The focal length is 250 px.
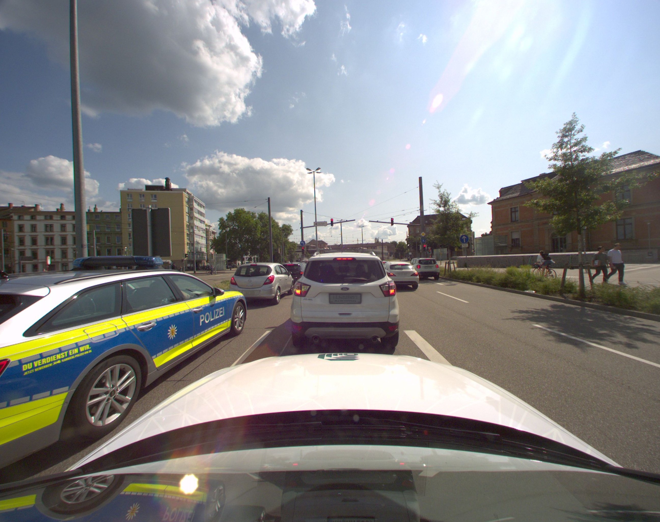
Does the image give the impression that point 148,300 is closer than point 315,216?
Yes

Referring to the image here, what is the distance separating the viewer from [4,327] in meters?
1.71

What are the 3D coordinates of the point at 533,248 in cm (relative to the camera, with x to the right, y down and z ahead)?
(3200, -171, 3969)

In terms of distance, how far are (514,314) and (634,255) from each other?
31.7 metres

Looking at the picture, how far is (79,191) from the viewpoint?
5.76 m

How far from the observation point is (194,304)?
12.0ft

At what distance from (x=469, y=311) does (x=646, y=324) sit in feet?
11.4

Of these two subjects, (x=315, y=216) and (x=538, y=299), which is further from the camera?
(x=315, y=216)

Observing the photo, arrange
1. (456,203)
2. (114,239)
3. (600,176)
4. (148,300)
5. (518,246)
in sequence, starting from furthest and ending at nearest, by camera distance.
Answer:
(114,239) → (518,246) → (456,203) → (600,176) → (148,300)

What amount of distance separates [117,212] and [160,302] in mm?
86289

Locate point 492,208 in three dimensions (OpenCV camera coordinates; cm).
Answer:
(2902, -932, 4530)

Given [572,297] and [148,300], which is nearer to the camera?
[148,300]

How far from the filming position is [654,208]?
28446 millimetres

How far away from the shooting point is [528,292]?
9.95 m

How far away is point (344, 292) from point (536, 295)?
9601 mm

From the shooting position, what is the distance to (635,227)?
29.8 metres

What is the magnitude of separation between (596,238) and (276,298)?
4452 cm

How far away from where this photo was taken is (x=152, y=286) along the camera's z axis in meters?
3.47

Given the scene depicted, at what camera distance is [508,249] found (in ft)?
121

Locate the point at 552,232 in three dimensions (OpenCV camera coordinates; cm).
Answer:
(843, -105, 954)

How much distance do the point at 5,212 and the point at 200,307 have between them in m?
106

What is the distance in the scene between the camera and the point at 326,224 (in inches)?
1103

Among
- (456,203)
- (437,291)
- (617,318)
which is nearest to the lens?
(617,318)
